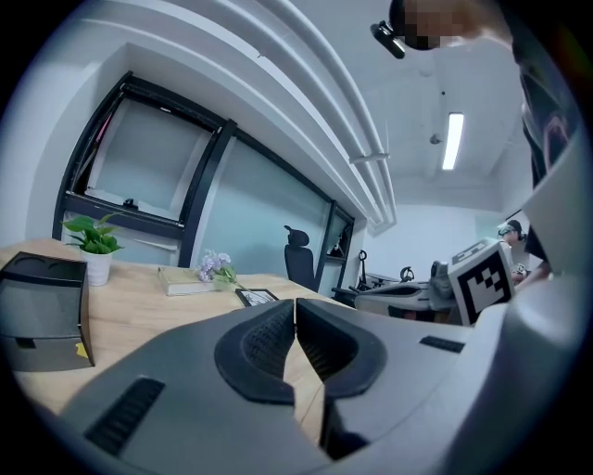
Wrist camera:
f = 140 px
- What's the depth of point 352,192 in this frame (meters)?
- 2.032 m
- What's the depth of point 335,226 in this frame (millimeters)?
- 2563 mm
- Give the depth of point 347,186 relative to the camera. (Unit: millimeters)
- 1879 mm
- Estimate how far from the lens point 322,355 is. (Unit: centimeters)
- 7.3 cm
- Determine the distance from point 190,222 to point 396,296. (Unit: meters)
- 1.035 m
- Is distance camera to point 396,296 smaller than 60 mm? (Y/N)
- N
